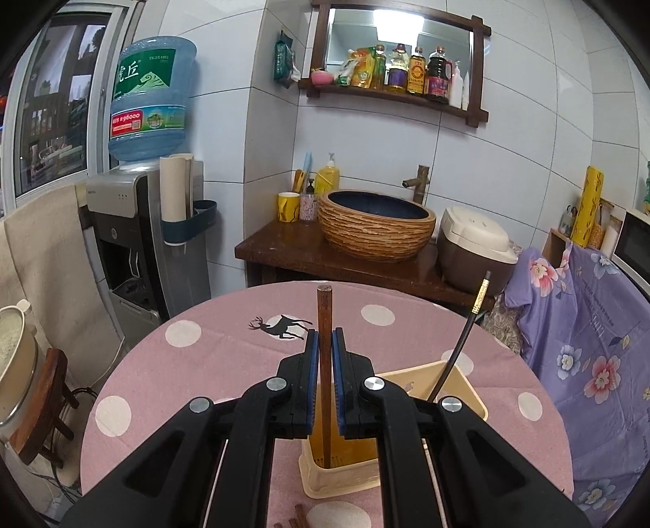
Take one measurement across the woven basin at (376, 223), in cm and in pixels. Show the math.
Actual size ≈ 34.0 cm
Opposite edges: (317, 213), (428, 240)
Apparent size = √((428 - 317)² + (240 - 213)²) = 114 px
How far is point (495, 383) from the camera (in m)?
0.34
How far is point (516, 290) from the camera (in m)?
0.56
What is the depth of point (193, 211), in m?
0.60
